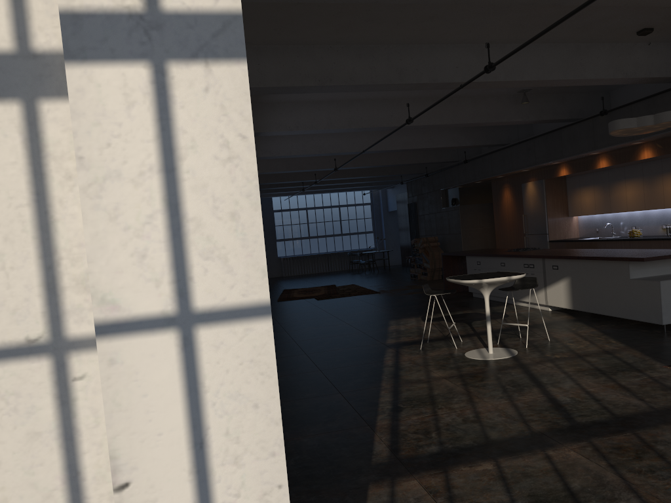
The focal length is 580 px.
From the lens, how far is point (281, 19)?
20.6 feet

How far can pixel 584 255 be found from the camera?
8.56 metres

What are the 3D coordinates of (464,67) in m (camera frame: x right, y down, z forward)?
(1.39, -2.62, 7.72)

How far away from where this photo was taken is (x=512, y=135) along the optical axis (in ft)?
46.9

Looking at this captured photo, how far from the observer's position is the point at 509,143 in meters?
14.3

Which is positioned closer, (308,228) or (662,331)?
(662,331)

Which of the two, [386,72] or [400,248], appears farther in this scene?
[400,248]

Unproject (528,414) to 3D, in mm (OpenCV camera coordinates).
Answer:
(1363, 1215, 4696)

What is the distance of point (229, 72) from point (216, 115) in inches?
4.3

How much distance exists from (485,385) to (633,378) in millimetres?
1363

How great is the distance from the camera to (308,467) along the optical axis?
4.00 m

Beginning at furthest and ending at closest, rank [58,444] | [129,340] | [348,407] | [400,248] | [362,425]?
[400,248] → [348,407] → [362,425] → [58,444] → [129,340]

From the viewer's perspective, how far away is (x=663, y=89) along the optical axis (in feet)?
33.8

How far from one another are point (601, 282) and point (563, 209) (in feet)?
17.6

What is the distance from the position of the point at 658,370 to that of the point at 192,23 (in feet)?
18.4

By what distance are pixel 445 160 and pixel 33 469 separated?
1626 cm

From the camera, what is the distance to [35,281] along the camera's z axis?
4.66 ft

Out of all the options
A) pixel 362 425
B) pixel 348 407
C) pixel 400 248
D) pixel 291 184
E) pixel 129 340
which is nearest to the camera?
pixel 129 340

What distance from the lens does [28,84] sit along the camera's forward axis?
1403mm

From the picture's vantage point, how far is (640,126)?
764cm

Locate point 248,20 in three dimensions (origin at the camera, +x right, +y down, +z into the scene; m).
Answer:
(-1.20, -2.62, 6.24)

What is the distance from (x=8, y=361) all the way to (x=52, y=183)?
448 mm

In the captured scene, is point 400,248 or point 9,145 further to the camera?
point 400,248
